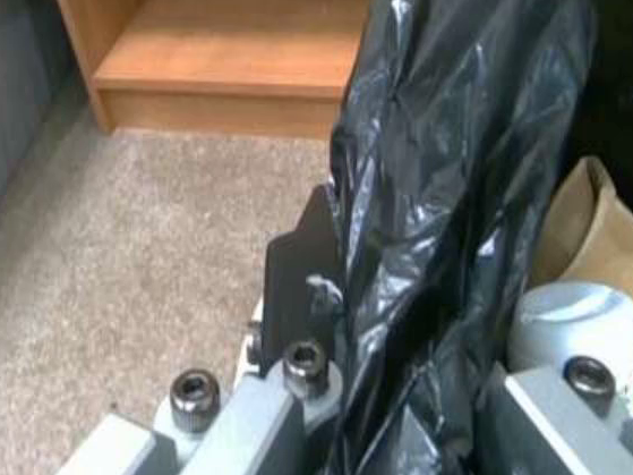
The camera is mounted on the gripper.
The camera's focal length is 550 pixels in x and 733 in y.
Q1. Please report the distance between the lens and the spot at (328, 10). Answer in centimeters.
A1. 70.2 centimeters, roughly.

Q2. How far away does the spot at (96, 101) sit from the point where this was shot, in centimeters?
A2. About 68.7 centimeters from the camera.

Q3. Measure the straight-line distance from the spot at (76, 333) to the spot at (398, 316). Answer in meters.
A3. About 0.509 meters apart.

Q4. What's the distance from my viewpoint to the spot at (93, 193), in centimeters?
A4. Roughly 65.0 centimeters from the viewpoint.

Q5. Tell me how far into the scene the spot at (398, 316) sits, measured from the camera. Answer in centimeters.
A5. Estimated at 10.0 centimeters.

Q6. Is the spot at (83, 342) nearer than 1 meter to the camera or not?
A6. yes

